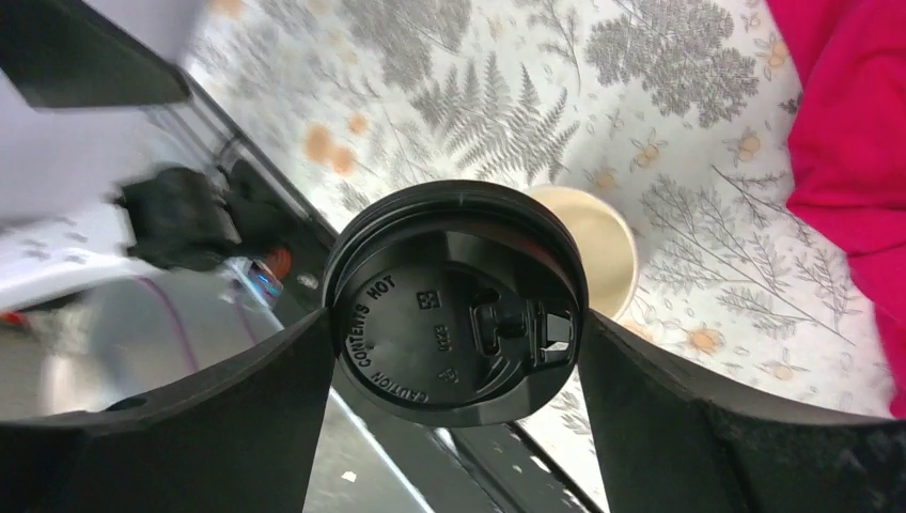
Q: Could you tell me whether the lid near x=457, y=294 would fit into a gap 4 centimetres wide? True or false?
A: false
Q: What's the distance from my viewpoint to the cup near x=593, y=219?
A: 33.1 centimetres
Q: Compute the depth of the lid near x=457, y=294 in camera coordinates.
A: 13.6 centimetres
